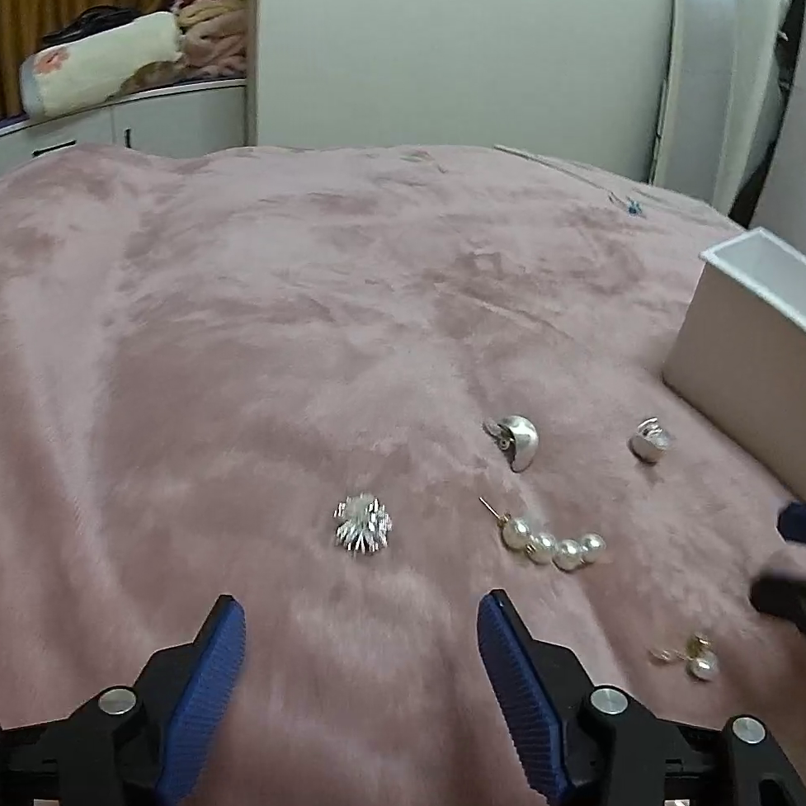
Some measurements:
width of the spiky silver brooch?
1.9 centimeters

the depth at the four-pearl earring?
17.7 centimeters

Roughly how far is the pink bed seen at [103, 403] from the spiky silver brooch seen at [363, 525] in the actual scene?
12.6 centimeters

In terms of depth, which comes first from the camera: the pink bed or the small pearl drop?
The small pearl drop

